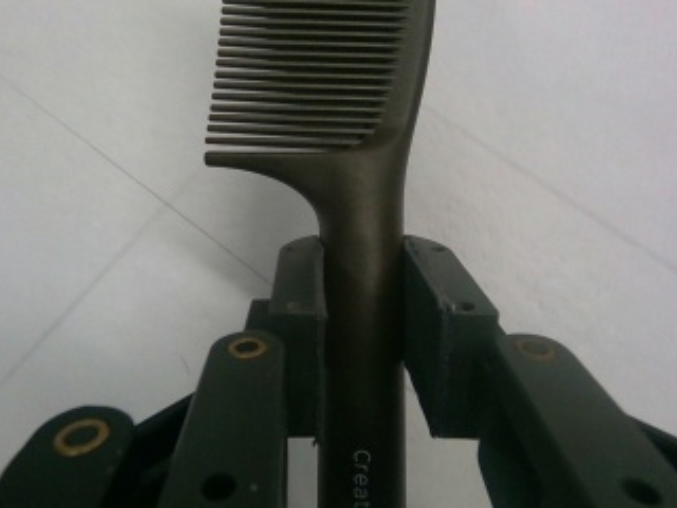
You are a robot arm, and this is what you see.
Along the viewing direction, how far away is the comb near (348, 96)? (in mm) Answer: About 89 millimetres
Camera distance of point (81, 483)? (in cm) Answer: About 4.9 centimetres
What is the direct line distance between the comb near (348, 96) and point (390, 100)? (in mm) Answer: About 8 millimetres
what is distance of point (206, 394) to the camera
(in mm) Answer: About 60 millimetres
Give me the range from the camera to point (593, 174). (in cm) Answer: About 18.1 centimetres
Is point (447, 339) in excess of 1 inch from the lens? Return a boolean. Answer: True
